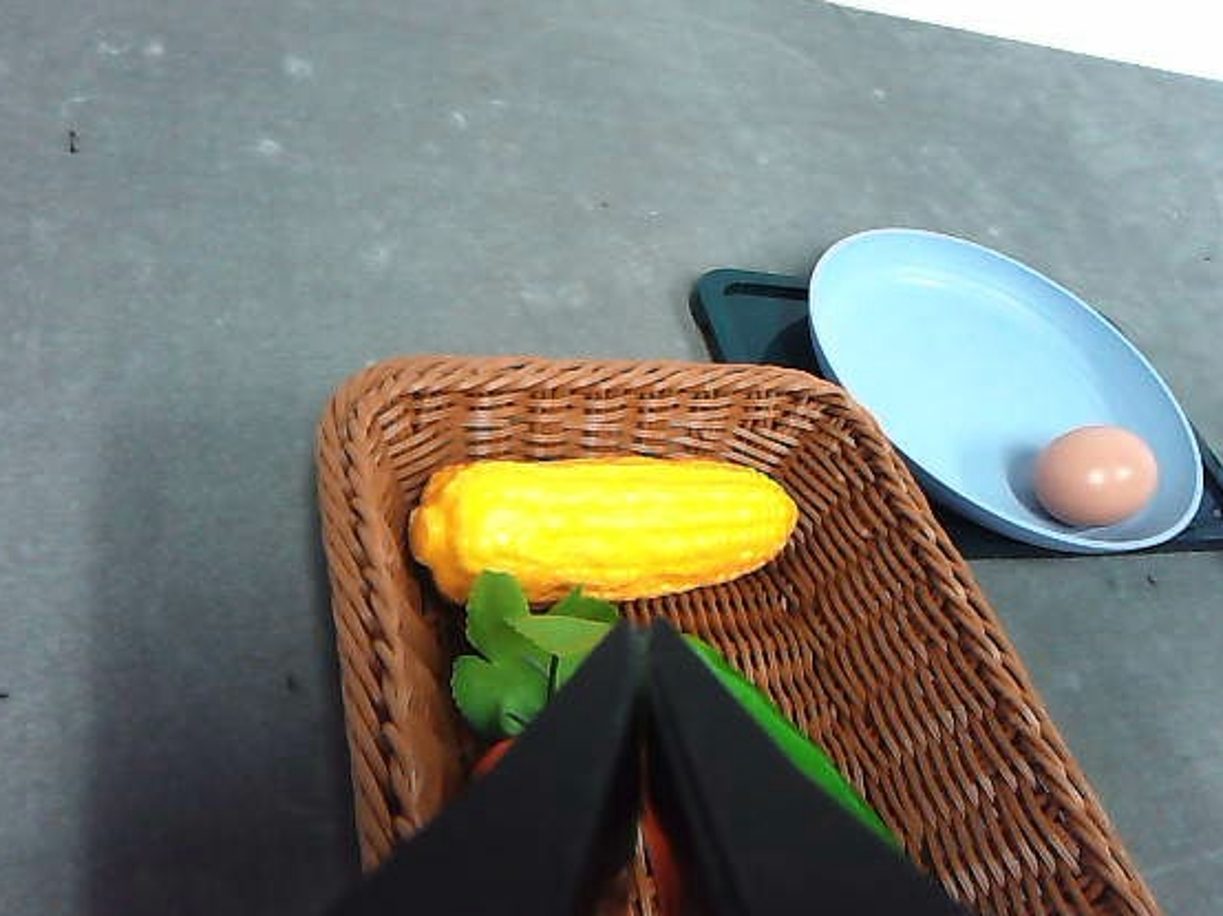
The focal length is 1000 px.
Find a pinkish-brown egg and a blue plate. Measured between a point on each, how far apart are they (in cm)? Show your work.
Pinkish-brown egg: at (1096, 475), depth: about 43.5 cm
Blue plate: at (976, 360), depth: about 52.2 cm
Difference in the image plane: about 5.8 cm
Depth difference = 52.2 - 43.5 = 8.7 cm
Distance = sqrt(difference in the image plane^2 + depth difference^2) = sqrt(5.8^2 + 8.7^2) = 10.5 cm
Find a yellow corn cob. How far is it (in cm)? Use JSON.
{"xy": [630, 526], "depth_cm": 30.6}
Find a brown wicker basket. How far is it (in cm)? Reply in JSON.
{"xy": [870, 634], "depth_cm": 34.0}
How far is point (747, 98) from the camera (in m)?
0.660
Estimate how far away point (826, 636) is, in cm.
35.2
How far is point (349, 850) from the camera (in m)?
0.273
